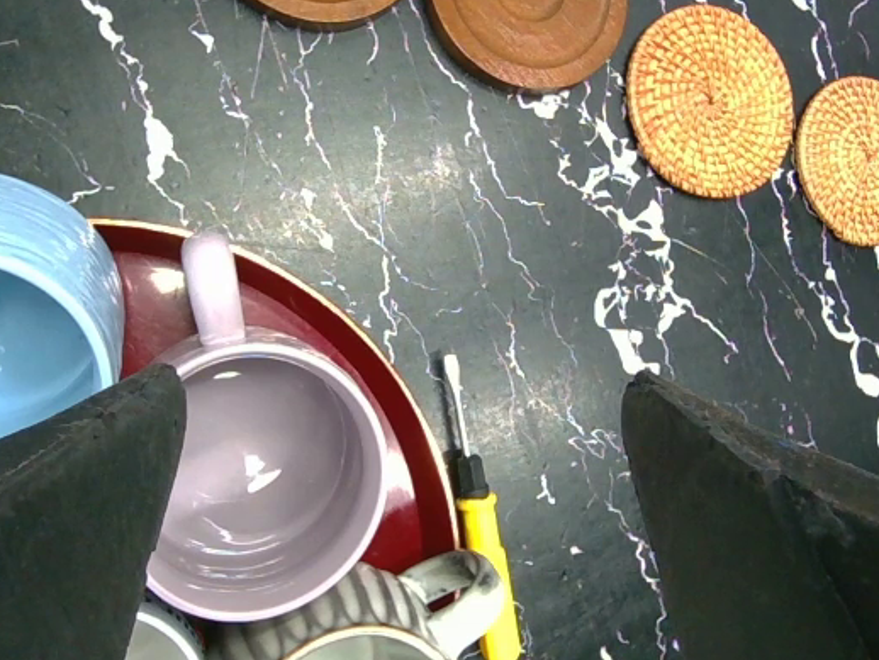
[request] Scanning the photo from its right edge to its left, does the centre come after or before the mauve mug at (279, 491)?
[reply] before
[request] If you stood beside the camera facing the same way as the lens, which side is the mauve mug on, right or left?
[reply] left
